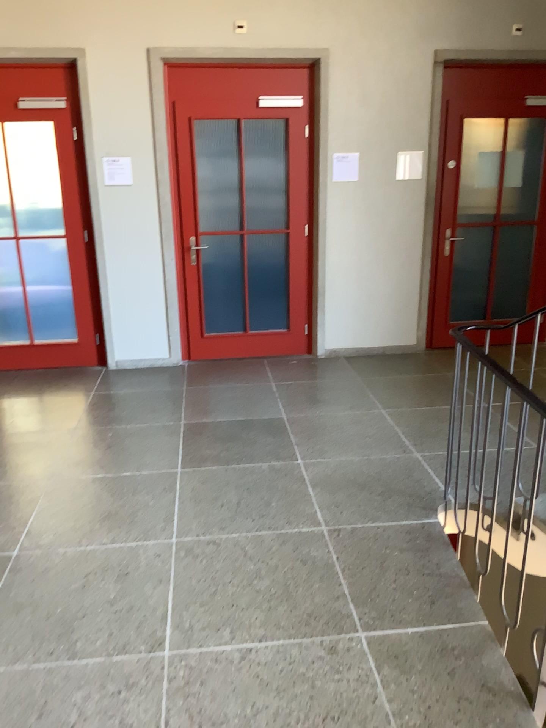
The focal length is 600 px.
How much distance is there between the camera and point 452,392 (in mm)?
2627

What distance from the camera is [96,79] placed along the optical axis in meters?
4.57

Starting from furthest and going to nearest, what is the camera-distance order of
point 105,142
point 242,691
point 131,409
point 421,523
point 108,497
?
point 105,142, point 131,409, point 108,497, point 421,523, point 242,691

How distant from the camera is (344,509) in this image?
296 centimetres

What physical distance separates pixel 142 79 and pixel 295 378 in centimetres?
257

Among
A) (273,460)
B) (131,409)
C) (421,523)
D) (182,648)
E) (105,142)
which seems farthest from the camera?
(105,142)

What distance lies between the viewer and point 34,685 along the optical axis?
195 centimetres

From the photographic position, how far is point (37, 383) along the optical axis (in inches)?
188

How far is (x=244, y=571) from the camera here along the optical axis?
8.22 feet

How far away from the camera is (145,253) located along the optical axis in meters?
4.86

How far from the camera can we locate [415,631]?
7.11 ft

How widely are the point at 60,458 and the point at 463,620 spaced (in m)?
2.37

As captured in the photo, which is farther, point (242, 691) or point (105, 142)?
point (105, 142)

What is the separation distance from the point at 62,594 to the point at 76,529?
0.46 m

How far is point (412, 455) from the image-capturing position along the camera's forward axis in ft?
11.5

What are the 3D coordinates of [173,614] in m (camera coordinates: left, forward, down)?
(0.37, 2.26, 0.97)

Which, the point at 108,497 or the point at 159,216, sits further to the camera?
the point at 159,216

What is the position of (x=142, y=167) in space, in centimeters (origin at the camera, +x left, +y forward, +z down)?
(102, 476, -148)

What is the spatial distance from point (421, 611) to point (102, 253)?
12.0 feet

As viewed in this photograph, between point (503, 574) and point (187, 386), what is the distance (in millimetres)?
3019

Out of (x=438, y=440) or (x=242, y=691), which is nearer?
(x=242, y=691)

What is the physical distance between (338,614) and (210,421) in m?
1.96

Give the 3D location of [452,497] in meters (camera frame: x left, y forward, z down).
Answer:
(-0.80, 2.69, 0.63)
